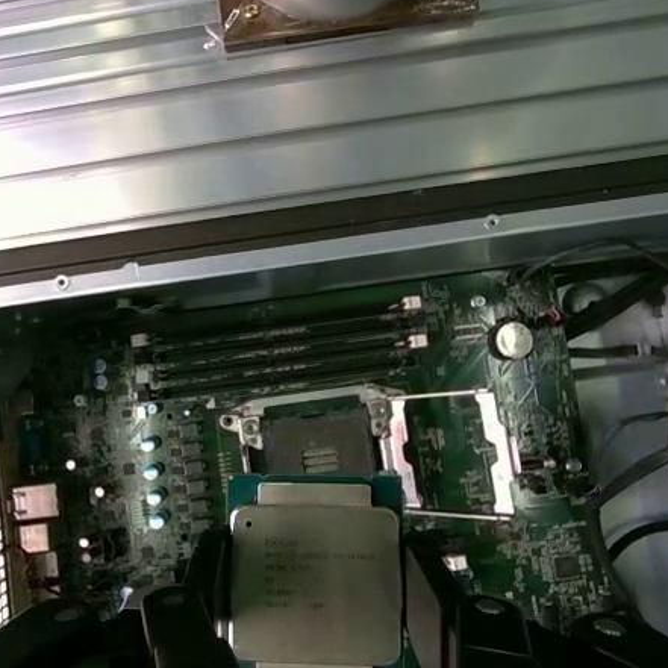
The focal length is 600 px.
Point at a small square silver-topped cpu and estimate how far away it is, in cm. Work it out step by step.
Position in the image: (317, 580)
Edge pixels: (233, 583), (401, 586)
Apparent span = sqrt((401 - 233)**2 + (586 - 583)**2) = 168 px
Real span ~ 4.0 cm
Depth = focal length * real span / apparent span = 600 * 4.0 / 168 = 14.3 cm
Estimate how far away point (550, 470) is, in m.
0.320
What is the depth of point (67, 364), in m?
0.341
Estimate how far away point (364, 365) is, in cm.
33.0
